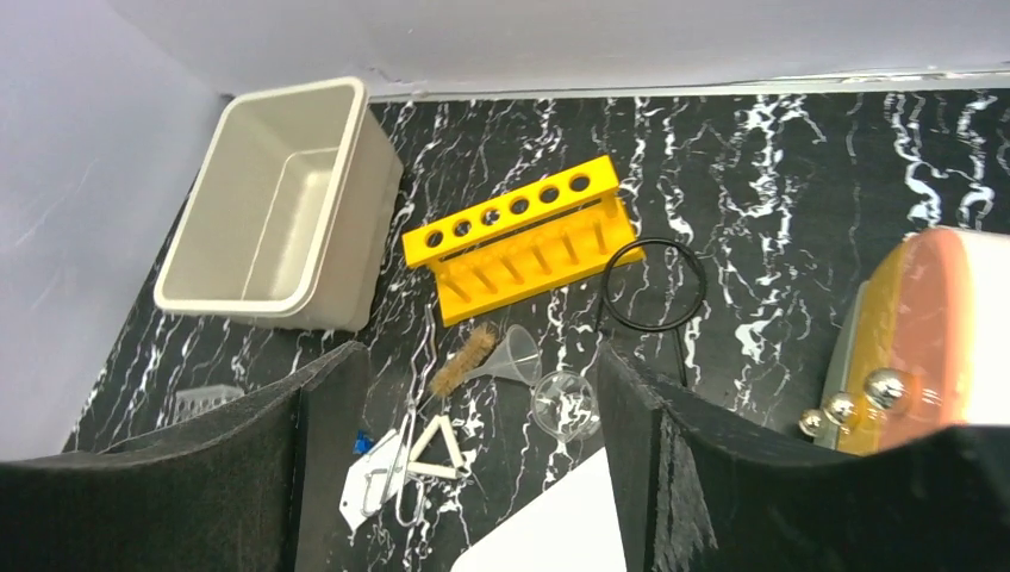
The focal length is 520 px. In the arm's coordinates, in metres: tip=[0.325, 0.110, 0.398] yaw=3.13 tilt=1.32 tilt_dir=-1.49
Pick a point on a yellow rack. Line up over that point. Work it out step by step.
Yellow rack: pixel (535, 238)
Spot straight below the gripper: (633, 472)
Gap right in the image ≈ -0.067 m
Gap up in the image ≈ 0.229 m
Image right, in the arm's axes = (cos(yaw), sin(yaw)) = (cos(3.13), sin(3.13)) = (-1.000, 0.012)
Image up, in the arm's axes = (-sin(yaw), cos(yaw)) = (-0.012, -1.000)
Move = gap right × image right + gap up × image up = -0.067 × (-1.000, 0.012) + 0.229 × (-0.012, -1.000) = (0.064, -0.230) m
New position = tip + move = (0.325, 0.110) + (0.064, -0.230) = (0.389, -0.120) m
Distance to move = √(0.064² + (-0.230)²) = 0.239 m
Lined up before the move (within 0.02 m)? 0.239 ≥ 0.02, so no
